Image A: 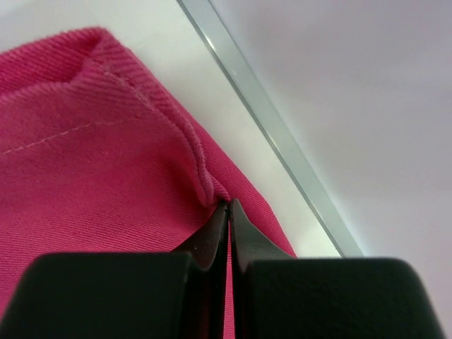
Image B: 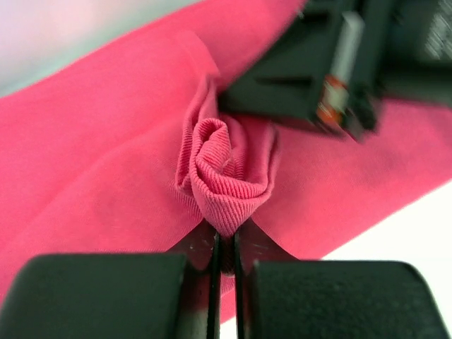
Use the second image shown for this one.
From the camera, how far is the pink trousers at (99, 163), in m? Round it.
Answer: 0.20 meters from the camera.
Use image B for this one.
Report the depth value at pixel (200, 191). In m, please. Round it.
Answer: Somewhere near 0.11 meters.
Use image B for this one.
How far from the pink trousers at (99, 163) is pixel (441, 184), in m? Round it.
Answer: roughly 0.26 meters
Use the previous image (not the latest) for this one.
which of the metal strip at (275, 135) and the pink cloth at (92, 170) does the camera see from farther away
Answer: The metal strip lies farther out.
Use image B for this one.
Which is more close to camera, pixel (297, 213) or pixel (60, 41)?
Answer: Pixel (297, 213) is closest.
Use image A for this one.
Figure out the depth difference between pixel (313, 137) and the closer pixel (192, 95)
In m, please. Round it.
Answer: by 0.04 meters
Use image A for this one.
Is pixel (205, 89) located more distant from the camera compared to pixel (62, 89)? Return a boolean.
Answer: true
